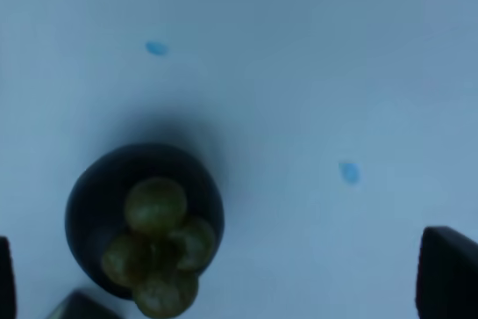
Input: Is the dark fruit seen at x=156, y=202 less than 3 cm from the gripper's fingertips?
Output: No
